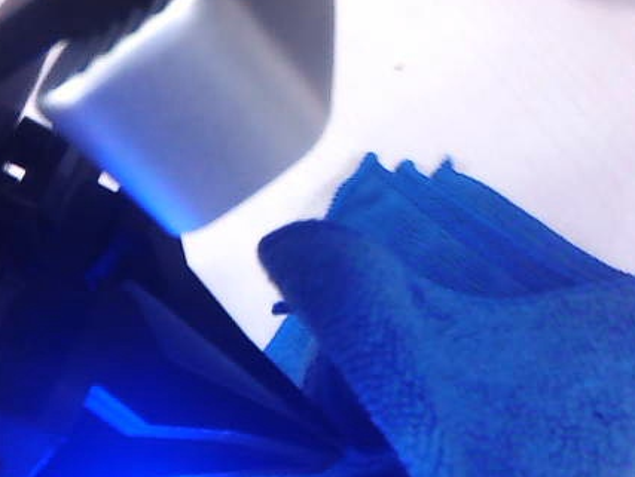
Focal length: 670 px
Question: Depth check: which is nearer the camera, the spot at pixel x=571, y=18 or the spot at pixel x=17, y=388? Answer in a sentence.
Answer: Comparing the spot at pixel x=571, y=18 with the spot at pixel x=17, y=388, the nearer to the camera is the spot at pixel x=17, y=388.

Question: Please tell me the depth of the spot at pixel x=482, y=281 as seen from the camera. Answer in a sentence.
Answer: The camera's distance to the spot at pixel x=482, y=281 comes out to 9.1 inches.

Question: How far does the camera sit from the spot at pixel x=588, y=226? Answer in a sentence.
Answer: The distance from the camera to the spot at pixel x=588, y=226 is 9.2 inches.

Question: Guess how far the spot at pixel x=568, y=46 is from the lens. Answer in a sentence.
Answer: The distance between the lens and the spot at pixel x=568, y=46 is 9.6 inches.

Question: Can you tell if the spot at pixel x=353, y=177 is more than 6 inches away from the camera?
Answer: yes

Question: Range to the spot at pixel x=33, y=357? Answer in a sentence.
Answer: In this image, the depth of the spot at pixel x=33, y=357 is roughly 4.1 inches.

